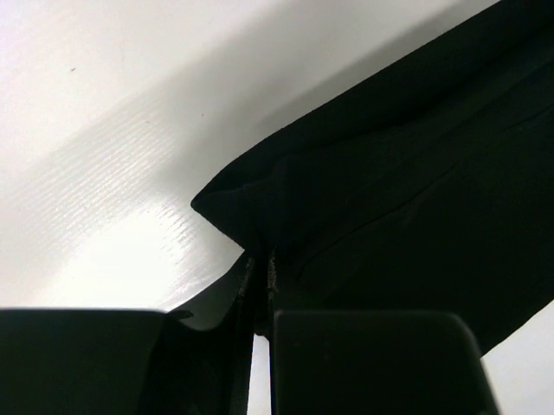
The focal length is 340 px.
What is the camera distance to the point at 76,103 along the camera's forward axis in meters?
0.22

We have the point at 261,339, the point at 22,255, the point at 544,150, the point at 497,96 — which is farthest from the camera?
the point at 544,150

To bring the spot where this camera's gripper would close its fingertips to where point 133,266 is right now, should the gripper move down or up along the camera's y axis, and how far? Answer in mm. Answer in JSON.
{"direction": "down", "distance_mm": 24}

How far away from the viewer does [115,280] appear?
0.796 feet

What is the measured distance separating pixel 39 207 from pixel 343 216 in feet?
0.69

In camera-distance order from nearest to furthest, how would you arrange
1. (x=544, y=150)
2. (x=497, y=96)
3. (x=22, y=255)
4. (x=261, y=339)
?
(x=261, y=339) → (x=22, y=255) → (x=497, y=96) → (x=544, y=150)

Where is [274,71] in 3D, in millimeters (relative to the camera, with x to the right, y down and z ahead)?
(-2, -99, 240)

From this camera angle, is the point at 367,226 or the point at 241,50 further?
the point at 367,226

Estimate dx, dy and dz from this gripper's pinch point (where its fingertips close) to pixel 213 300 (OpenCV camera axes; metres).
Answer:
(-0.010, 0.006, -0.064)

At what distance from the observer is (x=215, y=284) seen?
99mm

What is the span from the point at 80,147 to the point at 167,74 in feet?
0.25

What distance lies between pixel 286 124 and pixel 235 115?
3.7cm

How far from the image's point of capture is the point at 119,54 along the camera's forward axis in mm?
221

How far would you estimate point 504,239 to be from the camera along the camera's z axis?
282 mm

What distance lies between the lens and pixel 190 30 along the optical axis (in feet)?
0.74

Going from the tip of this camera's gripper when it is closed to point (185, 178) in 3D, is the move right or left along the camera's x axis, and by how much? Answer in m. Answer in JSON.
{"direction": "left", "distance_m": 0.059}

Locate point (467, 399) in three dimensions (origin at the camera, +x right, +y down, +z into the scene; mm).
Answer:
(16, 16, 29)

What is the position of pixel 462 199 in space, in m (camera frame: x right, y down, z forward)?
(0.148, -0.009, 0.269)

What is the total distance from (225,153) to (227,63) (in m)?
0.06

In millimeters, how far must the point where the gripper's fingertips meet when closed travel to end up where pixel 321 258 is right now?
118

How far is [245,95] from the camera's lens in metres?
0.24

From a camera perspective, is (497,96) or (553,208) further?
(553,208)

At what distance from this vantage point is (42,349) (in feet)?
0.10

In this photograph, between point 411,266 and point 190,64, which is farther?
point 411,266

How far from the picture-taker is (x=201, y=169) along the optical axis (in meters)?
0.24

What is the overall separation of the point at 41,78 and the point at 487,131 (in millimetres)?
317

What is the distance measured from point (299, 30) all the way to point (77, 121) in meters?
0.16
